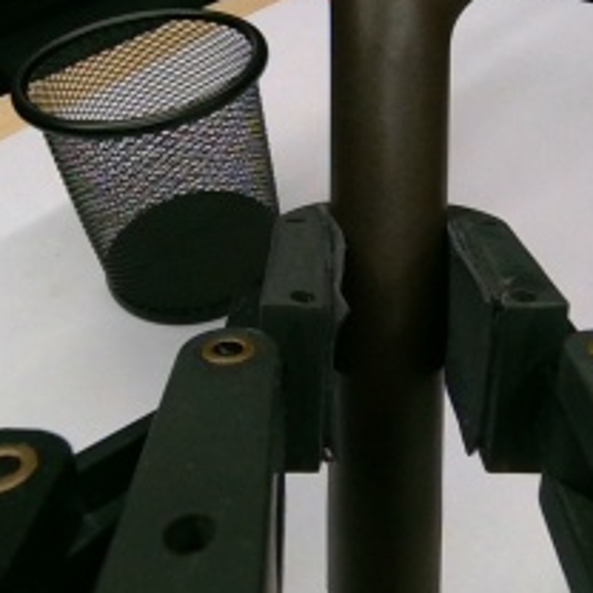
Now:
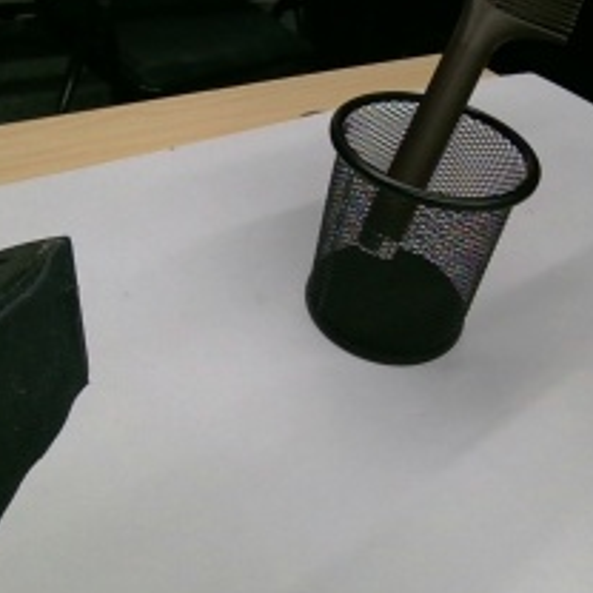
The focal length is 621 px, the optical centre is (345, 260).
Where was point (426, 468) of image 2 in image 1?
hidden
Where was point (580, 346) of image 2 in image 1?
hidden
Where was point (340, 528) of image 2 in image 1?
hidden
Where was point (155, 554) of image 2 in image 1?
out of view
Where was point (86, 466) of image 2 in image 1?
out of view
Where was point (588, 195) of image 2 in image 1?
hidden
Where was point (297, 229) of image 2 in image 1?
hidden
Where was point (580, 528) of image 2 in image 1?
hidden
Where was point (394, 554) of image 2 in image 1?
hidden
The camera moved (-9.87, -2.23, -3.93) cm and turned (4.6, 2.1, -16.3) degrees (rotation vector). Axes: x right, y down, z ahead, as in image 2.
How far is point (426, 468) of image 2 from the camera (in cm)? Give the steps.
Match in image 1: hidden, so can't triangulate
Depth ~ 25.4 cm
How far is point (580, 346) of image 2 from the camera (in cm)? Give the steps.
Match in image 1: hidden, so can't triangulate
Depth ~ 32.6 cm
